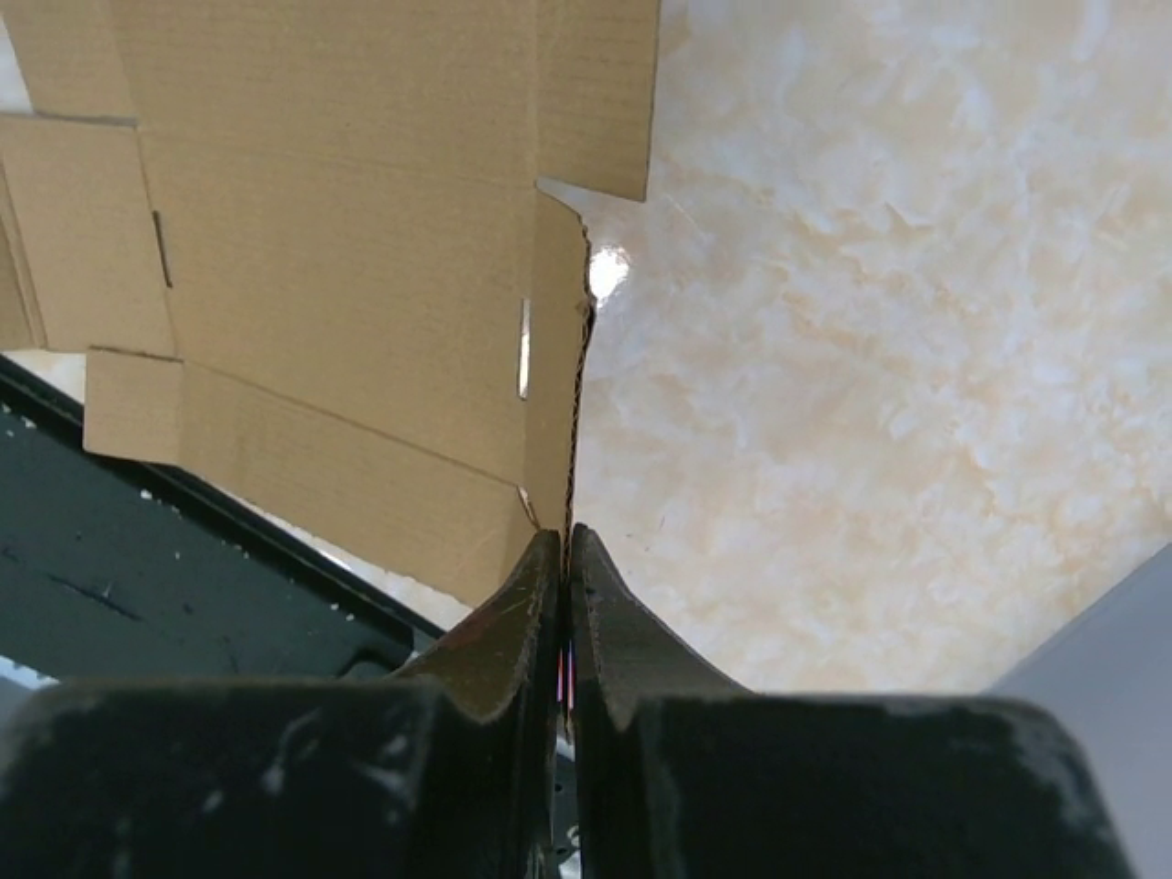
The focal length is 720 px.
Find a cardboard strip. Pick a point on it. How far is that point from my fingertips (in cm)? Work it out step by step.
Where the fingertips would meet: at (567, 543), depth ≈ 14.9 cm
Cardboard strip: at (75, 173), depth ≈ 26.0 cm
Ahead = object depth - fingertip depth = 26.0 - 14.9 = 11.1 cm
Right of the fingertips ≈ -18.3 cm
Down from the fingertips ≈ -12.0 cm
Straight-line distance = √(ahead² + right² + down²) = √(11.1² + (-18.3)² + (-12.0)²) = 24.5 cm
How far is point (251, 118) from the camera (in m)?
0.237
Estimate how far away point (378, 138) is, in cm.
21.9
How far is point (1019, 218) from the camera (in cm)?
33.5
